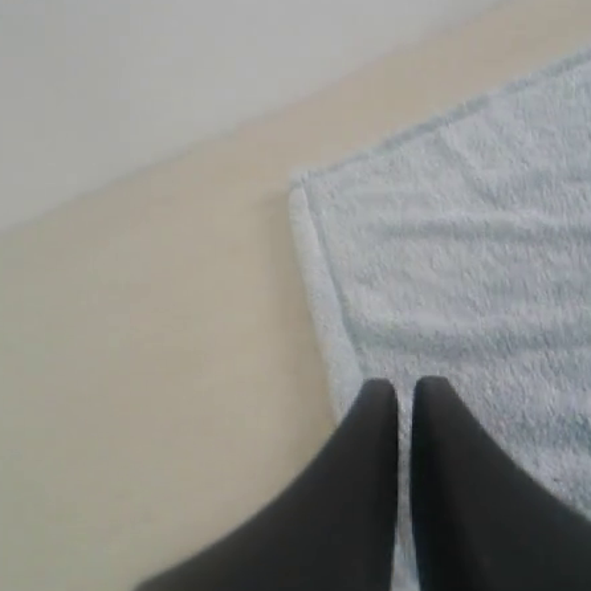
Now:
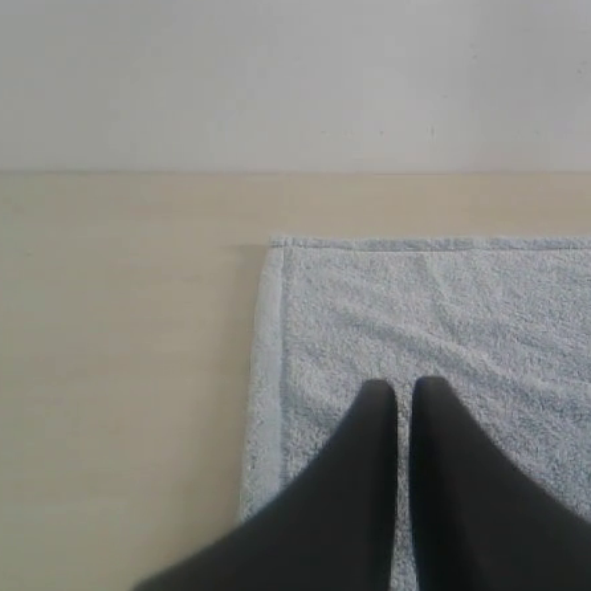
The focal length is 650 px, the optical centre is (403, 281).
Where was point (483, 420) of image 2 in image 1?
[552, 279]
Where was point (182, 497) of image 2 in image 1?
[291, 460]
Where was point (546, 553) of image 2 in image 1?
on the gripper
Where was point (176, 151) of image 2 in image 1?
[172, 132]
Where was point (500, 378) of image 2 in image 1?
[556, 229]
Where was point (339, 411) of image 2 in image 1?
[406, 326]
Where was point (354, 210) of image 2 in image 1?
[357, 115]
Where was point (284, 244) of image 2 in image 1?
[302, 181]
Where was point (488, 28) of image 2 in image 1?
out of view
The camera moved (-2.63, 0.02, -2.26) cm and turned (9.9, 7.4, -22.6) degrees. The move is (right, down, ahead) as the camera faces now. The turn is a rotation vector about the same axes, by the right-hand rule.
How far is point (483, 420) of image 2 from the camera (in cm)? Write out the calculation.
Same point in image 1: (552, 279)
Lens distortion: small
Corrected for the turn = (552, 279) rotated by (-9.9, -7.4, 22.6) degrees = (437, 430)
Disparity in x = 437 − 483 = -46 px
Pixels from centre = 437 − 403 = 34 px
Depth = (focal length × move right − pixels from centre × move ahead) ÷ disparity = (650 × (-2.63) − 34 × (-2.26)) ÷ (-46) = (-1709.5 − (-76.84)) ÷ (-46) = -1632.66 ÷ (-46) = 35.5 cm
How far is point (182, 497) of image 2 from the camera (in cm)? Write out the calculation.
Same point in image 1: (291, 460)
Lens distortion: small
Corrected for the turn = (291, 460) rotated by (-9.9, -7.4, 22.6) degrees = (104, 513)
Disparity in x = 104 − 182 = -78 px
Pixels from centre = 104 − 403 = -299 px
Depth = (focal length × move right − pixels from centre × move ahead) ÷ disparity = (650 × (-2.63) − (-299) × (-2.26)) ÷ (-78) = (-1709.5 − 675.74) ÷ (-78) = -2385.24 ÷ (-78) = 30.6 cm
